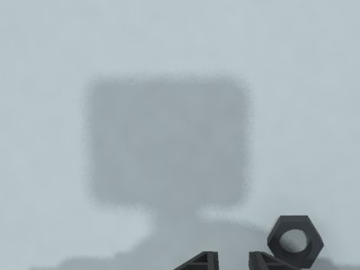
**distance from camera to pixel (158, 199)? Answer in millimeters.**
171 mm

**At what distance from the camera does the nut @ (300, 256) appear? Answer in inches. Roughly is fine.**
6 in

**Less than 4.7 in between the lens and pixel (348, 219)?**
No

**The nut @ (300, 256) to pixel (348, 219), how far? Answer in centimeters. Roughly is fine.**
2 cm

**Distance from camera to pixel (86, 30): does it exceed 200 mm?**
No

